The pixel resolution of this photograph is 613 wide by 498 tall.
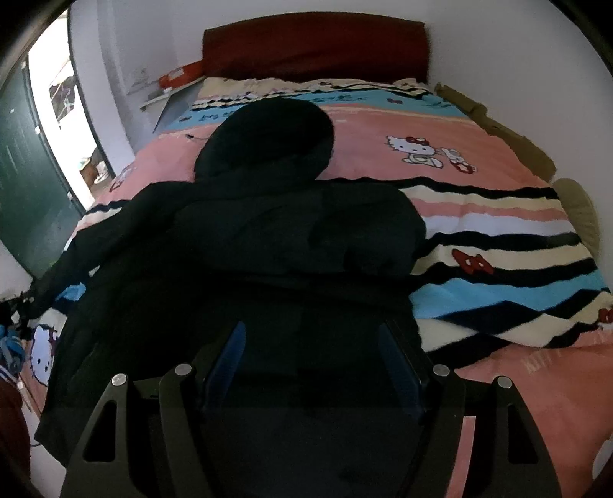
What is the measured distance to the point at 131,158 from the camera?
3.289ft

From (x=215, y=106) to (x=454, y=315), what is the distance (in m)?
1.33

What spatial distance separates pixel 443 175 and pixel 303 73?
119.2 cm

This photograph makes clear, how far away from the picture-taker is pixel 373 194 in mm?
323

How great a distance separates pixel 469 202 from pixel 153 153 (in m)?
1.00

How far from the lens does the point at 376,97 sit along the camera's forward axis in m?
0.90

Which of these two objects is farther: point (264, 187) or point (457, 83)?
point (457, 83)

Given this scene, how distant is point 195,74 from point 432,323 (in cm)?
174.9

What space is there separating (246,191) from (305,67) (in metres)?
1.27

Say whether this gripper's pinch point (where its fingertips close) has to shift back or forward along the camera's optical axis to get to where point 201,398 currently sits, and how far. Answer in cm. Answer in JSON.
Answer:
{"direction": "back", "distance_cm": 6.7}

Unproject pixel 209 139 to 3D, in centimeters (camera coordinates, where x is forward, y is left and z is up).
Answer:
(42.0, 21.5, 26.0)

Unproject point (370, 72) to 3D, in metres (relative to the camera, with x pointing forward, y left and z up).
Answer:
(1.081, -0.366, 1.172)

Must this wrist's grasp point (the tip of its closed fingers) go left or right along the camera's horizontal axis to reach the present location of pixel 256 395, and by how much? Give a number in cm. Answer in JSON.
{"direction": "left", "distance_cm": 4.7}

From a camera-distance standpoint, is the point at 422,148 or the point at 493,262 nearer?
the point at 493,262

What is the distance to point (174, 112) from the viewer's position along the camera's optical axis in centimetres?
111.1

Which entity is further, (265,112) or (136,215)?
(265,112)

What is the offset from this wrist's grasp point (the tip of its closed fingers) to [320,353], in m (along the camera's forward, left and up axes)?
(0.074, -0.007, -0.046)

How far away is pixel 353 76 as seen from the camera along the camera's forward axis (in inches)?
43.66

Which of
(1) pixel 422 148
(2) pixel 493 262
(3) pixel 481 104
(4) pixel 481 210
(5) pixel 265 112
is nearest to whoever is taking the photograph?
(2) pixel 493 262

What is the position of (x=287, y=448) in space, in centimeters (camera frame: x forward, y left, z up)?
(13.8, 1.8, -14.1)

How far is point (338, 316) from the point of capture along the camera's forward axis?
23.1 cm

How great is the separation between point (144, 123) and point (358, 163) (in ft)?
4.49

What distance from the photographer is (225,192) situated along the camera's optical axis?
1.272ft

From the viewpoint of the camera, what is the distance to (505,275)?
0.935 feet

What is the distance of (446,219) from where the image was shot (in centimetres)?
37.9

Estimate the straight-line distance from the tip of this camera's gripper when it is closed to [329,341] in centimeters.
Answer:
9.2

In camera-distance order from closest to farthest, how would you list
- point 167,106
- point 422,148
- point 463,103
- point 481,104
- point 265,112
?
point 265,112
point 422,148
point 481,104
point 463,103
point 167,106
